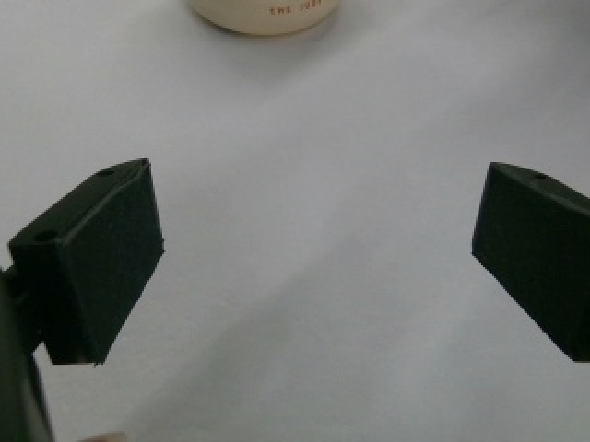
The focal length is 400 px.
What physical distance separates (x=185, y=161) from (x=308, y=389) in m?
0.115

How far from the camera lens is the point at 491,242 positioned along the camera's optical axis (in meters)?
0.091

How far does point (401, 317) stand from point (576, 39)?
0.235 metres

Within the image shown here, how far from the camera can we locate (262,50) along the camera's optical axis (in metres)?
0.235

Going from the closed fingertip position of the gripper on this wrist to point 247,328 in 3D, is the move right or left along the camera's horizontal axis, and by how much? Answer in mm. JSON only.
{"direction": "left", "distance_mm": 22}

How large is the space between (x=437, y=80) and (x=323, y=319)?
0.519 feet

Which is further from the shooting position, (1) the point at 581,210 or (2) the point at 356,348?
(2) the point at 356,348

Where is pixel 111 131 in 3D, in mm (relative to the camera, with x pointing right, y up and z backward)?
(-90, 44, -195)

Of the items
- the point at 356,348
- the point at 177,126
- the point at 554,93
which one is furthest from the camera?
the point at 554,93

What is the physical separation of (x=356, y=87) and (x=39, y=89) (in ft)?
0.554

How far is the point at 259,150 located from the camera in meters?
0.193

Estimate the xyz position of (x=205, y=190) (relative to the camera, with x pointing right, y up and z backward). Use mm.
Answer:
(-40, 14, -178)

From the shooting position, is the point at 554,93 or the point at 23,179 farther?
the point at 554,93

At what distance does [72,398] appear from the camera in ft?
0.427

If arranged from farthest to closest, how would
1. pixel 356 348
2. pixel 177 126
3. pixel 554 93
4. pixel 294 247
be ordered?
1. pixel 554 93
2. pixel 177 126
3. pixel 294 247
4. pixel 356 348

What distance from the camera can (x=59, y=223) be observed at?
72mm

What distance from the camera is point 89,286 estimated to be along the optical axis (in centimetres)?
7.4

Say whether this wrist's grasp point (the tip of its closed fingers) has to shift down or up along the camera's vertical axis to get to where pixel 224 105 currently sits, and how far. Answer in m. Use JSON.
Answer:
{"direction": "up", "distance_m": 0.055}

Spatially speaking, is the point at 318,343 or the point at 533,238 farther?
the point at 318,343

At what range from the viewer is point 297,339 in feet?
0.474

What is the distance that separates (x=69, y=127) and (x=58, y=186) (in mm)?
37

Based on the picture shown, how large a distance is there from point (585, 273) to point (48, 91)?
0.240 m

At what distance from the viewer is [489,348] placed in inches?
5.75

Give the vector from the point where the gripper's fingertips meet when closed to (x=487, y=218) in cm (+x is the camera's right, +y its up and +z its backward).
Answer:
(4.0, -0.4, 1.6)

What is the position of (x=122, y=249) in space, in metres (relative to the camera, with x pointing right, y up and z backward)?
(-0.037, -0.006, -0.086)

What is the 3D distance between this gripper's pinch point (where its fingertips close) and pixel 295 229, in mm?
63

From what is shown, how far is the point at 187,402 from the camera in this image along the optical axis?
0.431ft
